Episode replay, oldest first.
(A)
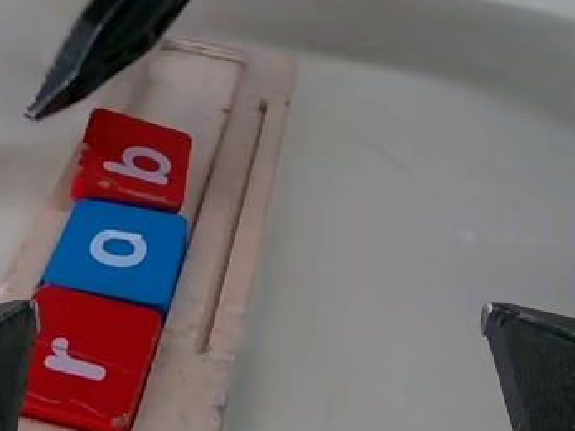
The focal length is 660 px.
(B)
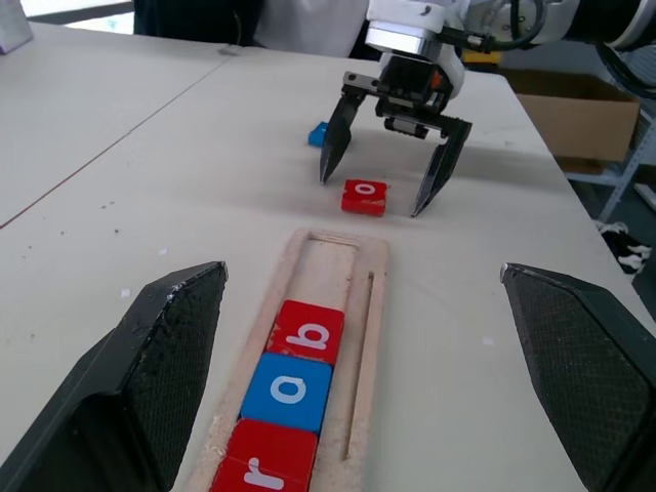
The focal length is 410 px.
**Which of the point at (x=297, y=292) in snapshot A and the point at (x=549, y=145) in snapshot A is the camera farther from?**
The point at (x=549, y=145) in snapshot A.

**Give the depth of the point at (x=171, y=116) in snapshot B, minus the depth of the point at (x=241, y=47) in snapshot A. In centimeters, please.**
12.9 cm.

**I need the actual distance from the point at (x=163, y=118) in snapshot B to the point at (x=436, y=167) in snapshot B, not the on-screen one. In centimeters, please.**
Approximately 26.0 cm.

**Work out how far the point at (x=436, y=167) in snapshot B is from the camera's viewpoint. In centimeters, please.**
Approximately 28.1 cm.

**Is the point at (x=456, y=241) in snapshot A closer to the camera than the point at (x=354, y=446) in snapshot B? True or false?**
False.

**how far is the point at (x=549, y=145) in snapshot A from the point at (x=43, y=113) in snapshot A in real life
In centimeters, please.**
Approximately 17.5 cm.

